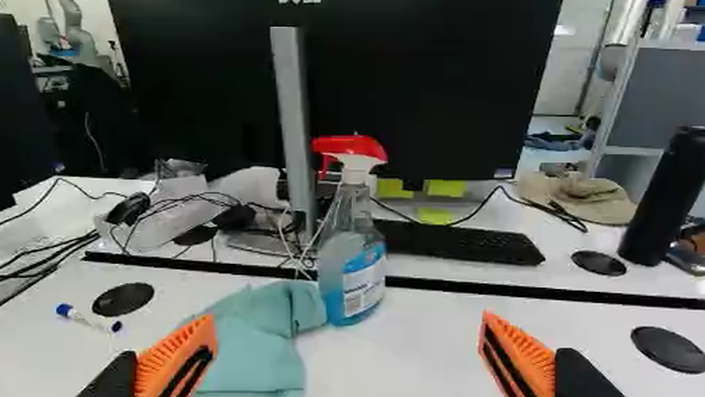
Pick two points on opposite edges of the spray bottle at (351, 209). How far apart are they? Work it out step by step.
Real size ~ 26.1 cm
Endpoints: (349, 136), (356, 321)
Size in the image = sqrt((356 - 349)**2 + (321 - 136)**2) = 185 px
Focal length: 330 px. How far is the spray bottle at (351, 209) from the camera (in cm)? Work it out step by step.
Depth = focal length * real size / size in the image = 330 * 26.1 / 185 = 46.6 cm
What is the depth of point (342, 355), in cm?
45.4
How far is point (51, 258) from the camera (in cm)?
66.6
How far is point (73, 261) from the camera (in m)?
0.636
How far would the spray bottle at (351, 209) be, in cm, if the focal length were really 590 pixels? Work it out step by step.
Depth = focal length * real size / size in the image = 590 * 26.1 / 185 = 83.2 cm
